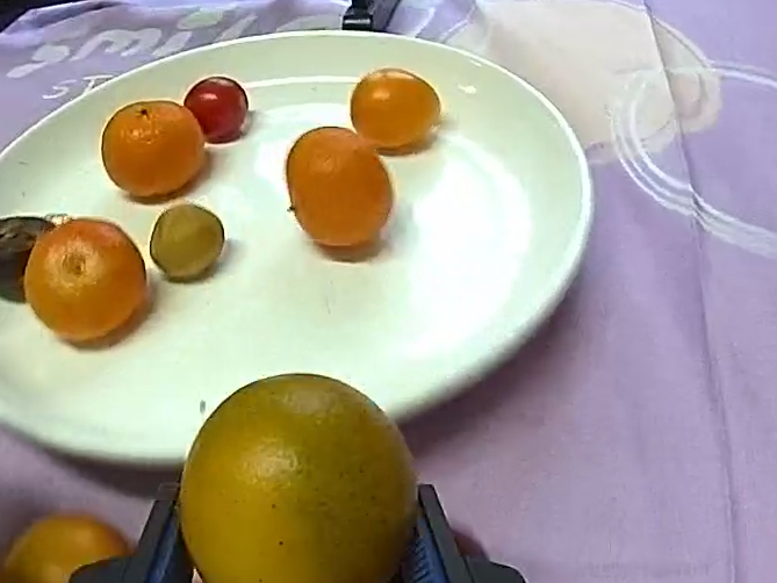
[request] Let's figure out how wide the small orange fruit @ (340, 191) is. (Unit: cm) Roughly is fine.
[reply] 3 centimetres
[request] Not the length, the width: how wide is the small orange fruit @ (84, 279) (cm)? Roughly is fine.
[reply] 4 centimetres
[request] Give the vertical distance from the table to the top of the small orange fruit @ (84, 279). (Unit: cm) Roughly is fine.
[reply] 4 centimetres
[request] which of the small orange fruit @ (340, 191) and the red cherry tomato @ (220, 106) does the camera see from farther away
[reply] the red cherry tomato
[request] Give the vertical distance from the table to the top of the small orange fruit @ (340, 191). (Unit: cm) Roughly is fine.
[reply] 4 centimetres
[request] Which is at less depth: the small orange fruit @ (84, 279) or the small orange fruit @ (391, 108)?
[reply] the small orange fruit @ (84, 279)
